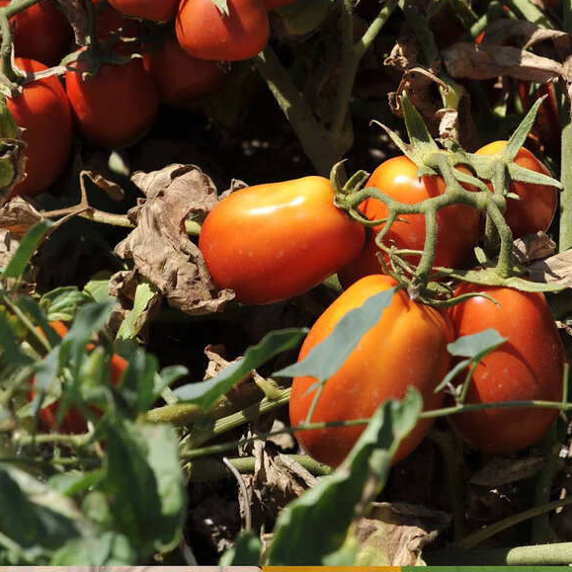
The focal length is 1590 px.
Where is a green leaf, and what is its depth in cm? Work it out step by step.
Position in the image: (343, 493)
Edges: (287, 564), (418, 393)
Size in the image = √((418 - 287)² + (564 - 393)²) = 215 px
Physical size ≈ 6.0 cm
Depth = focal length × physical size / size in the image = 1590 × 6.0 / 215 = 44.4 cm
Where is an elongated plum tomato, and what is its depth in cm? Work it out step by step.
Position in the image: (373, 369)
Edges: (309, 452), (423, 305)
Size in the image = √((423 - 309)² + (452 - 305)²) = 186 px
Physical size ≈ 6.4 cm
Depth = focal length × physical size / size in the image = 1590 × 6.4 / 186 = 54.7 cm
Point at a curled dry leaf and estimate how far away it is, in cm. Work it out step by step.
Position in the image: (171, 239)
Edges: (161, 169), (181, 310)
Size in the image = √((181 - 161)² + (310 - 169)²) = 142 px
Physical size ≈ 5.6 cm
Depth = focal length × physical size / size in the image = 1590 × 5.6 / 142 = 62.7 cm
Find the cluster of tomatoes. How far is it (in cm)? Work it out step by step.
Position in the image: (409, 320)
Edges: (216, 205), (562, 394)
Size in the image = √((562 - 216)² + (394 - 205)²) = 394 px
Physical size ≈ 14.3 cm
Depth = focal length × physical size / size in the image = 1590 × 14.3 / 394 = 57.7 cm
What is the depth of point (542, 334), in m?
0.57
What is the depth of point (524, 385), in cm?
56.1
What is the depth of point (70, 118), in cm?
67.8
